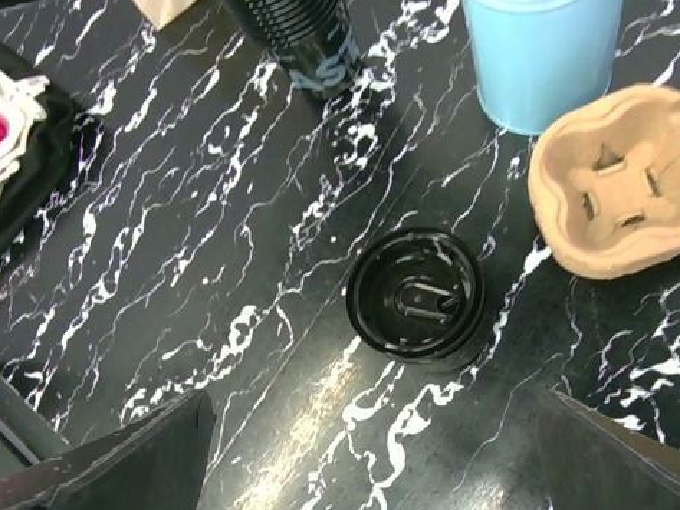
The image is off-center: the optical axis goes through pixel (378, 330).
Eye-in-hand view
Please state where the lidless black cup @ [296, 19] is relative to the camera as three numbers (x, y, z) in mm, using axes x right, y forward, z up.
(-58, 400, 223)

Along the camera's axes (x right, y forward, z up), how many mm is the lid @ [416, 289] from the gripper's fingertips in x, in y, and in z? Make each value positive if it lies on that axis's positive side of the fingertips.
(27, 224, 47)

